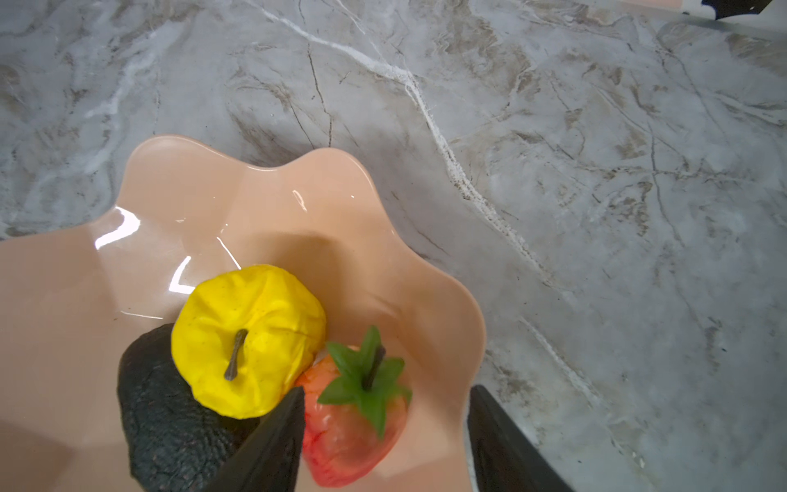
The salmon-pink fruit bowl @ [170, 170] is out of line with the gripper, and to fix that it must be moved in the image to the right.
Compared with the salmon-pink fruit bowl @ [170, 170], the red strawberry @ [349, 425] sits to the right in the photo.
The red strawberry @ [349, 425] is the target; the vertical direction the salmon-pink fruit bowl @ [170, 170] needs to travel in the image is down.
